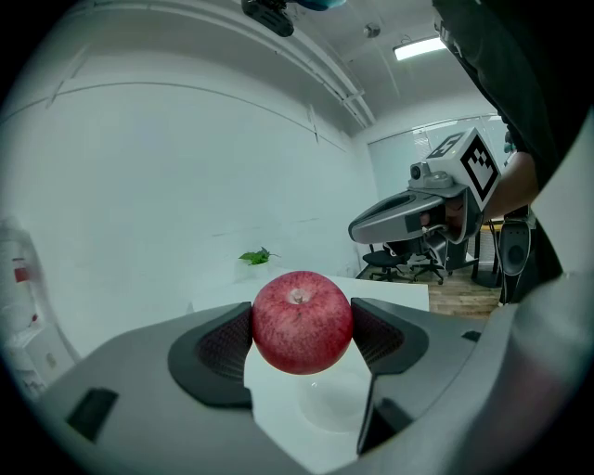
What is the distance between the camera and the spot at pixel (204, 263)? I need it in m.

~0.68 metres

Answer this for the image: the spot at pixel (380, 168) closer to the camera than the spot at pixel (365, 295)?

no

what is distance of the apple to the camera
I need it in m.

~0.06 metres

